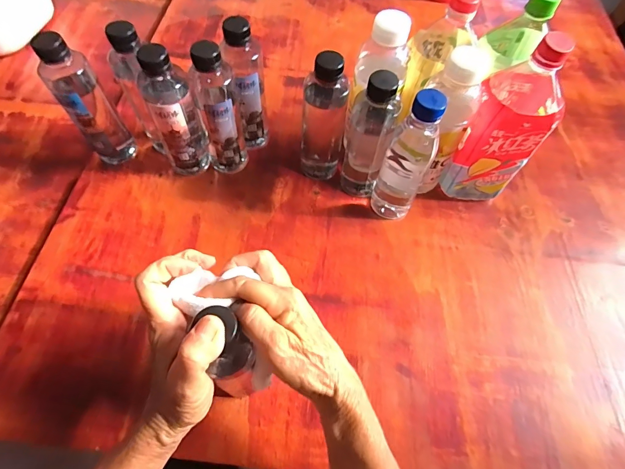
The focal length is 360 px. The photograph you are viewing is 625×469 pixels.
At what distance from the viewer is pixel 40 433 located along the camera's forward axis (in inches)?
14.16

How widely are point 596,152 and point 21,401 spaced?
0.830 metres

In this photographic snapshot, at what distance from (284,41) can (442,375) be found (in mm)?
625

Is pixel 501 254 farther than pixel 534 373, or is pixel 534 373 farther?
pixel 501 254

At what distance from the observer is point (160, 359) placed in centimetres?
25.5

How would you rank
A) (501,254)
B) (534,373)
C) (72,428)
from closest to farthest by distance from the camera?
(72,428)
(534,373)
(501,254)

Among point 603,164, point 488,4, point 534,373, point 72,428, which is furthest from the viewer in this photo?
point 488,4

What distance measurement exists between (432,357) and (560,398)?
142 mm

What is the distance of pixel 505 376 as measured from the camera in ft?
1.329

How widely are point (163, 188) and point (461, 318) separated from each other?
43.1 centimetres

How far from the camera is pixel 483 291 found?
0.454m

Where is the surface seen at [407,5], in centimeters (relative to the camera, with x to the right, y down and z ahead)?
(19.7, -47.2, 74.4)

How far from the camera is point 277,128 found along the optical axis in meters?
0.578

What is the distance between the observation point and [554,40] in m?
0.348

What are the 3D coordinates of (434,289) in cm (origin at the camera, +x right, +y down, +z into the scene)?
(15.3, 6.9, 45.2)

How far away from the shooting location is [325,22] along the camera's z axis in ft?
2.327

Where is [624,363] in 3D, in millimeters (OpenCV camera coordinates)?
(363, 150, 419)

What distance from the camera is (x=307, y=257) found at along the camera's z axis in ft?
1.534

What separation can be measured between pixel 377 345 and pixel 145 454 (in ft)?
0.830

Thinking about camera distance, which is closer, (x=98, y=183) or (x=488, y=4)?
(x=98, y=183)

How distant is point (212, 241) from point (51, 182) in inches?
10.74

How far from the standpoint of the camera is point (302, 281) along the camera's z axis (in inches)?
17.79

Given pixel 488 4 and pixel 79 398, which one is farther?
pixel 488 4
